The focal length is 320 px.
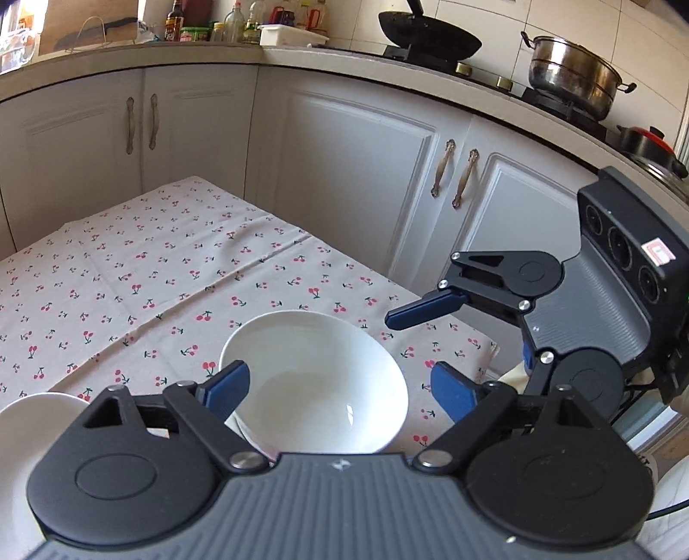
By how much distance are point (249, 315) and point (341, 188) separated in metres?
0.598

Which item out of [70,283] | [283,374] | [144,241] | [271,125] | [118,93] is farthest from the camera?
[271,125]

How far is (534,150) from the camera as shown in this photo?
1.693 feet

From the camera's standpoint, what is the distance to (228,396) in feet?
0.374

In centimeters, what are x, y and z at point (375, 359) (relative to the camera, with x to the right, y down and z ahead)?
(2.3, 4.6, 20.8)

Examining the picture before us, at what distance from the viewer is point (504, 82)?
54.1 cm

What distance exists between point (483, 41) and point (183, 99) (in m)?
0.995

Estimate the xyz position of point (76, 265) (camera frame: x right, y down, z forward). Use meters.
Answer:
(-0.349, -0.032, 0.316)

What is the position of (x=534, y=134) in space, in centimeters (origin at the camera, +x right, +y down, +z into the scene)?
(38.4, -30.8, 49.8)

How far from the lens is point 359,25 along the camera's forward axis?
0.964 meters

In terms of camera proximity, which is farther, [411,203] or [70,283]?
[411,203]

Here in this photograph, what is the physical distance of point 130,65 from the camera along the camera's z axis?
435 mm

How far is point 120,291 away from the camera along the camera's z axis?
0.999 feet

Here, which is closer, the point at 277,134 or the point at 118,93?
the point at 118,93

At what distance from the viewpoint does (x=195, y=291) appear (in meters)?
0.331

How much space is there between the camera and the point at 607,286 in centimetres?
13.0

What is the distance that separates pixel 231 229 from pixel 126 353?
0.784ft

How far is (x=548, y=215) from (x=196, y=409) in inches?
27.57

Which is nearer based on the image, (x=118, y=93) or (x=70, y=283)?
(x=70, y=283)

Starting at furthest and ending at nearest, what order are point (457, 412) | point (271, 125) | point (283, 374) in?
1. point (271, 125)
2. point (283, 374)
3. point (457, 412)

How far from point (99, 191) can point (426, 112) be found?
2.560 feet

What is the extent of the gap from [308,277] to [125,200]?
616mm

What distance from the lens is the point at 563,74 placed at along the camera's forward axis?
0.504m
